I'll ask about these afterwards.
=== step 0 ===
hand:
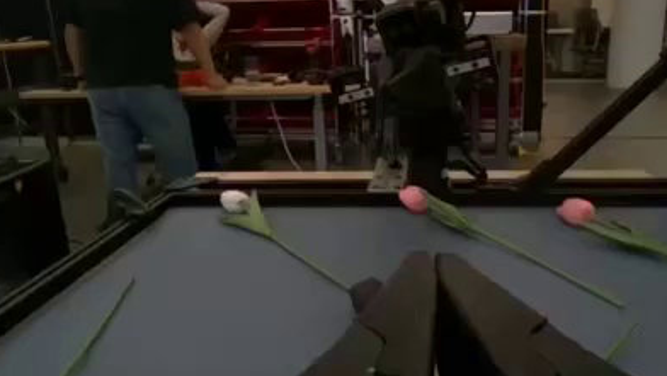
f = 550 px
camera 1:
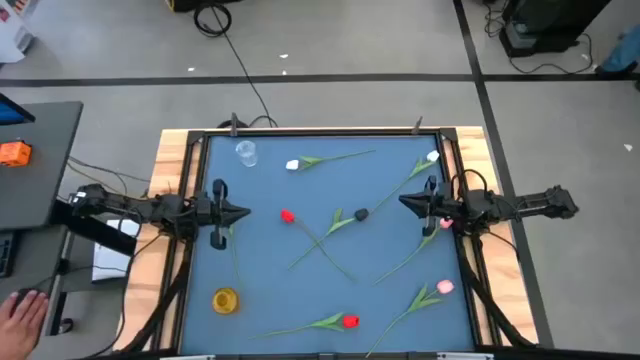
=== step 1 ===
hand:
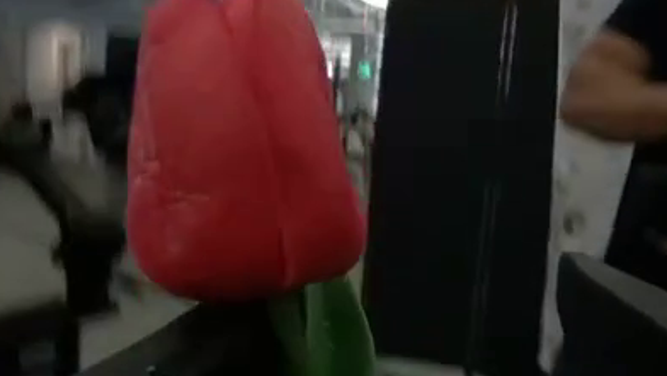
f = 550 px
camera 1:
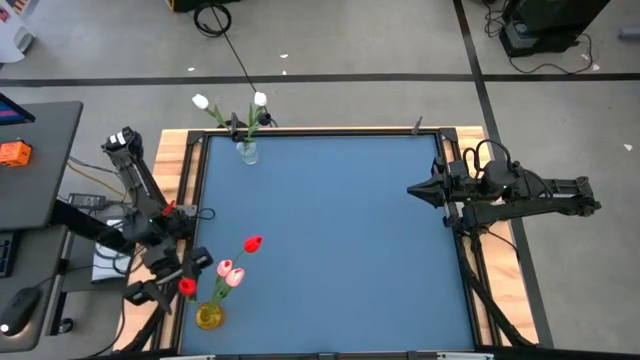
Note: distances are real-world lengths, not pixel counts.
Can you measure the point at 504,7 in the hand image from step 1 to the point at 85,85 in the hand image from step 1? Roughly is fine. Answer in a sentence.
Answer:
A string stretched from the point at 504,7 in the hand image from step 1 to the point at 85,85 in the hand image from step 1 would measure 1.7 metres.
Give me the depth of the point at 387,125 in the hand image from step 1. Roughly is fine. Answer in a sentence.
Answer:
From where the picture was taken, the point at 387,125 in the hand image from step 1 is about 2.3 metres away.
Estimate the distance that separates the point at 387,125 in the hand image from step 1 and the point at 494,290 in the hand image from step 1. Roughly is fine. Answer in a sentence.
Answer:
The direct distance between the point at 387,125 in the hand image from step 1 and the point at 494,290 in the hand image from step 1 works out to 0.8 metres.
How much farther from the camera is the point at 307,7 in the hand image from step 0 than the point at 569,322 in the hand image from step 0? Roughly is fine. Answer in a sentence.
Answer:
The difference in camera distance, the point at 307,7 in the hand image from step 0 minus the point at 569,322 in the hand image from step 0, is 3.5 metres.
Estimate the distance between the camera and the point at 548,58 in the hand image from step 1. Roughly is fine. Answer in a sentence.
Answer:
The distance from the camera to the point at 548,58 in the hand image from step 1 is 2.0 metres.
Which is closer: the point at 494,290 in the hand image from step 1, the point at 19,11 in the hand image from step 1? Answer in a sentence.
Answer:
Between the point at 494,290 in the hand image from step 1 and the point at 19,11 in the hand image from step 1, the one closer to the camera is the point at 494,290 in the hand image from step 1.
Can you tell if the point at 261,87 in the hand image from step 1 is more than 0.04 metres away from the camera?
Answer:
Yes
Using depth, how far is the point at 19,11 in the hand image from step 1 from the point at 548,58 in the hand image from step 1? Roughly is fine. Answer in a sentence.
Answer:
A straight line from the point at 19,11 in the hand image from step 1 to the point at 548,58 in the hand image from step 1 would be 5.0 metres long.
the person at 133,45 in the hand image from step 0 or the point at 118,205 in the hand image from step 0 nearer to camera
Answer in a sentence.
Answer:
In the depth comparison of the person at 133,45 in the hand image from step 0 and the point at 118,205 in the hand image from step 0, the closer one is the point at 118,205 in the hand image from step 0.
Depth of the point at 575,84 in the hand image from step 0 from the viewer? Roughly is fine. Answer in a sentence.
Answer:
As far as I can tell, the point at 575,84 in the hand image from step 0 is 5.3 metres from the camera.
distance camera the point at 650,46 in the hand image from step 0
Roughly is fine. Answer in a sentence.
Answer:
The distance from the camera to the point at 650,46 in the hand image from step 0 comes out to 5.0 metres.
